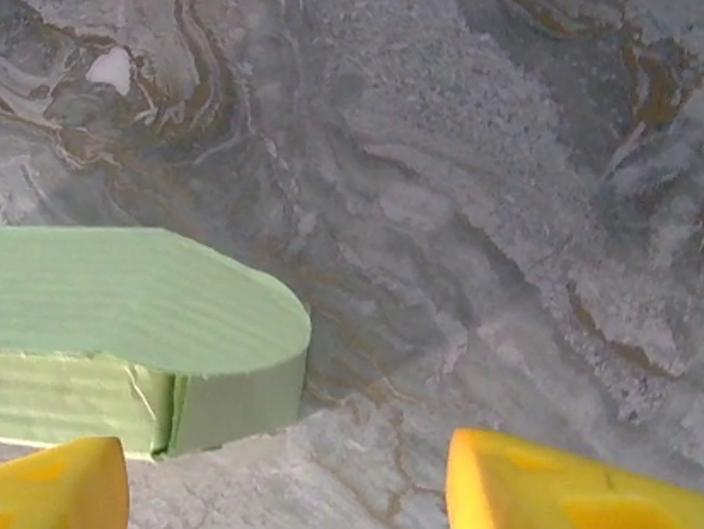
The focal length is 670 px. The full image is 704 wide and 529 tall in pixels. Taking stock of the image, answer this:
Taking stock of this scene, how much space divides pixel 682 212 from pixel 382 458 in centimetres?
12.1

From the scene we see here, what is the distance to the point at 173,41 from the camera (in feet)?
0.832

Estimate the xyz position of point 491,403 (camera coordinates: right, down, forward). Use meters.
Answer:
(0.043, 0.043, 0.218)

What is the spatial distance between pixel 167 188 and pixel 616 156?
15.6 centimetres

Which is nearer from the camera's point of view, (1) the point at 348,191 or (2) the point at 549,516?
(2) the point at 549,516

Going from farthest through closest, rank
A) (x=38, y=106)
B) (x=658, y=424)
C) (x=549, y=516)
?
(x=38, y=106) > (x=658, y=424) > (x=549, y=516)

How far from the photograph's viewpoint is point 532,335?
21.9 centimetres

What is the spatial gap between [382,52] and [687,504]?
19.4 cm

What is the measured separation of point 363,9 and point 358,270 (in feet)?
0.319

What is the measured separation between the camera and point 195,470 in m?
0.230

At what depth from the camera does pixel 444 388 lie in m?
0.221

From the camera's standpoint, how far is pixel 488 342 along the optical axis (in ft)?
0.723

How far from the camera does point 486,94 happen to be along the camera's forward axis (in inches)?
9.10

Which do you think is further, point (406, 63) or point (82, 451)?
point (406, 63)

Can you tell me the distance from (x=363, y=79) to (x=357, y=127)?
18 mm

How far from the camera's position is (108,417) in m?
0.132

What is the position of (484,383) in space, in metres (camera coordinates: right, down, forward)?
(0.041, 0.037, 0.219)

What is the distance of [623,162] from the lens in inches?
8.71

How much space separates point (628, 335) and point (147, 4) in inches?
8.44

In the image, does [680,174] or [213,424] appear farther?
[680,174]

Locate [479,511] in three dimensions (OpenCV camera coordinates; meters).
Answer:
(0.015, 0.030, 0.085)

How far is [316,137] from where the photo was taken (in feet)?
0.783

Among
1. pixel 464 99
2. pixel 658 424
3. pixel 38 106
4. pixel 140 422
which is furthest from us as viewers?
pixel 38 106
